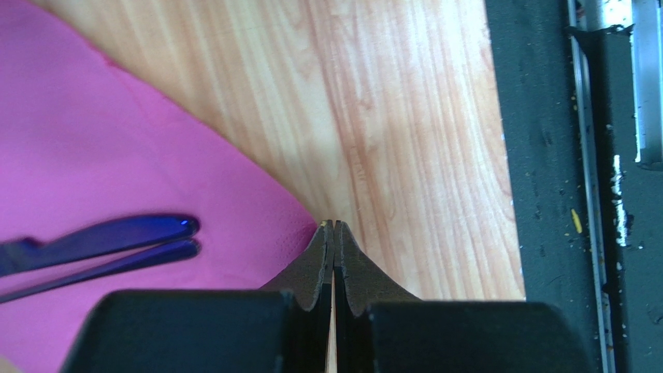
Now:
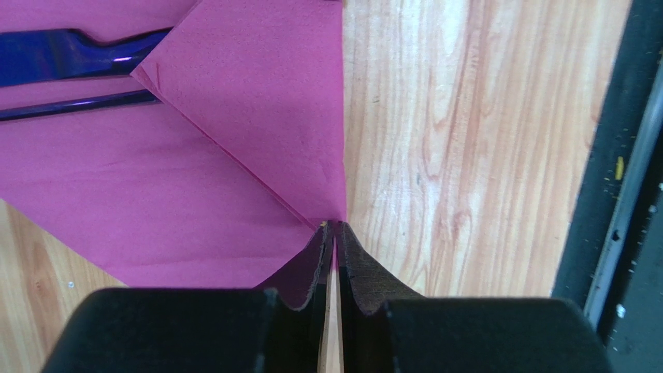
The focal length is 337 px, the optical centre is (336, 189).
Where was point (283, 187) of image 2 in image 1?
hidden
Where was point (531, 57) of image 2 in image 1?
[414, 156]
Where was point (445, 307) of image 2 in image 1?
on the gripper
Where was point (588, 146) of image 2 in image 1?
[512, 220]
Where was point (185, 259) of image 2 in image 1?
out of view
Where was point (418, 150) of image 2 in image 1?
hidden
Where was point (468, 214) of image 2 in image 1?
hidden
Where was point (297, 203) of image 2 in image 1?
hidden
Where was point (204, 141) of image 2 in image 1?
hidden
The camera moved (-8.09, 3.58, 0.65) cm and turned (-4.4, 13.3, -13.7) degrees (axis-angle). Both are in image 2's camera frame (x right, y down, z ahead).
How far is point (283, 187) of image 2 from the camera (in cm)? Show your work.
Match in image 1: hidden, so can't triangulate
Depth ≈ 15.2 cm
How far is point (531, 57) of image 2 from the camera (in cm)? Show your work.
Match in image 1: (414, 156)
Lens distortion: small
With the camera's turn undone = (414, 156) rotated by (4.4, -13.3, 13.7) degrees = (344, 141)
Parallax in x = 344 − 531 = -187 px
Pixels from centre = 344 − 336 = 8 px
Depth = (focal length × move right − pixels from centre × move ahead) ÷ parallax = (337 × (-8.09) − 8 × 0.65) ÷ (-187) = (-2726.33 − 5.2) ÷ (-187) = -2731.53 ÷ (-187) = 14.6 cm
